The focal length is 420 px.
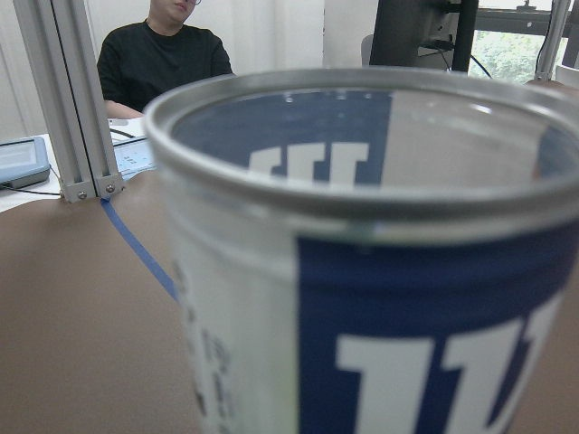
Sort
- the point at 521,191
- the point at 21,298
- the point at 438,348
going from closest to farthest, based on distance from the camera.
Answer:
the point at 438,348 < the point at 521,191 < the point at 21,298

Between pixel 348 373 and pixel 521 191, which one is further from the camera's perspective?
pixel 521 191

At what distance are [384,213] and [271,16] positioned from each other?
8.462 ft

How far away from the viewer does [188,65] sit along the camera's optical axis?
5.103 feet

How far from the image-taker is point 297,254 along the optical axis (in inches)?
4.45

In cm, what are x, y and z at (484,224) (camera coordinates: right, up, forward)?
(6.4, -0.2, 13.9)

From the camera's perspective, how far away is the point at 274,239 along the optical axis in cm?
11.4

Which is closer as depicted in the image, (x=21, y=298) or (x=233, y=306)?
(x=233, y=306)

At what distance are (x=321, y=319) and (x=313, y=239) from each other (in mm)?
23

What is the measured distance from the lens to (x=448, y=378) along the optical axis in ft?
0.464

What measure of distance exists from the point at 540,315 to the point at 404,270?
12.0 cm

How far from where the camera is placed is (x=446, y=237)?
0.415 ft

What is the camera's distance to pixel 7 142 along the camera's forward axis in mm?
938

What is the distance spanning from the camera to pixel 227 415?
14.0 cm

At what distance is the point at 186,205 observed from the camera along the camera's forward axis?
12.8 centimetres

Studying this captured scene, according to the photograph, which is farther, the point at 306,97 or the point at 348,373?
the point at 306,97

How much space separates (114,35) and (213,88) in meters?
1.520

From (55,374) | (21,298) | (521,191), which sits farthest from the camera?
(21,298)

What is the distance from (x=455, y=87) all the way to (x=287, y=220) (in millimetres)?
151

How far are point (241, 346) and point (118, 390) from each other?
19.2 centimetres

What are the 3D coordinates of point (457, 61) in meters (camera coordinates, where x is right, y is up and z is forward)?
(0.418, 0.391, 1.045)

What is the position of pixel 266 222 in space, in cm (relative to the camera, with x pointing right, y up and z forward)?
(-0.6, -0.1, 11.4)

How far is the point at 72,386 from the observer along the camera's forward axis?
27.7 centimetres
